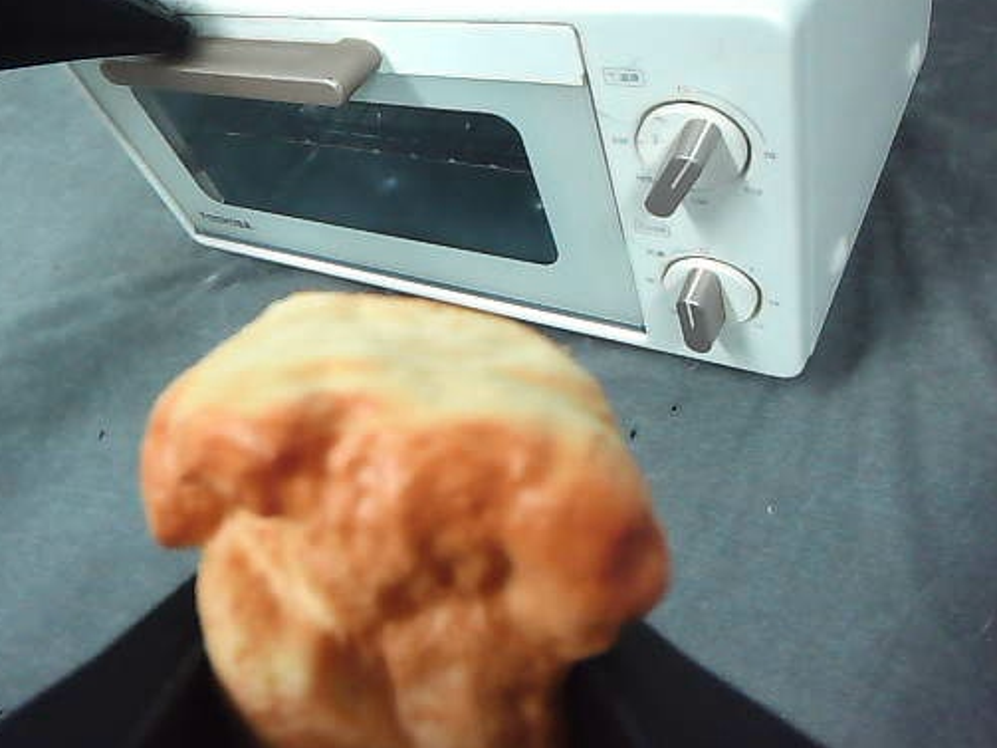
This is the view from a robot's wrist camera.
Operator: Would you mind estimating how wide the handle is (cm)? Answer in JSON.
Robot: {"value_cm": 2.4}
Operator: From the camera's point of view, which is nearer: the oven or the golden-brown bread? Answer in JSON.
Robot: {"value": "golden-brown bread"}
